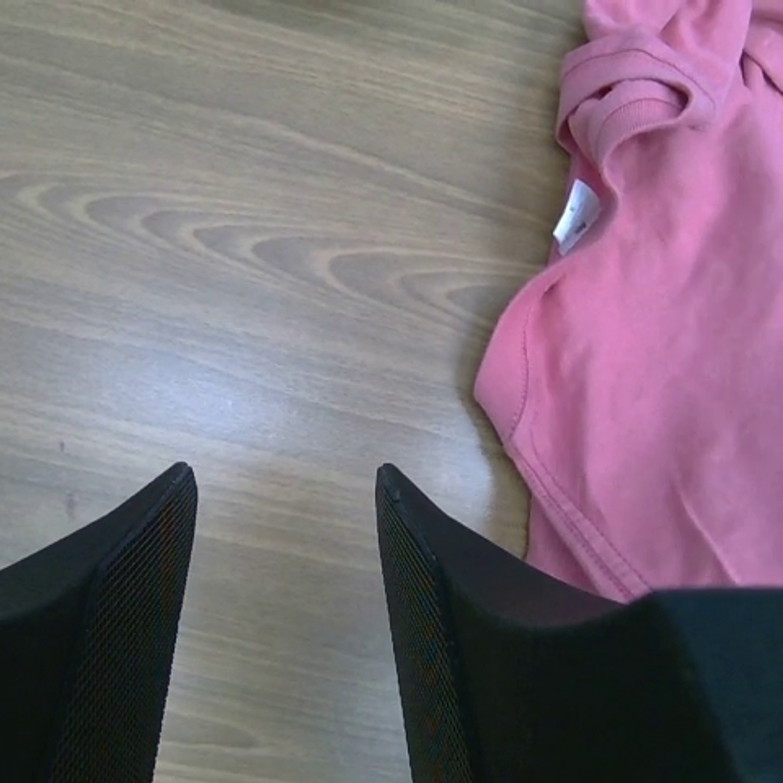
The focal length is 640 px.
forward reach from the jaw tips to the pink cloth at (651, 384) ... 11.8 centimetres.
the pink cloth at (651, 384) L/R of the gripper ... Right.
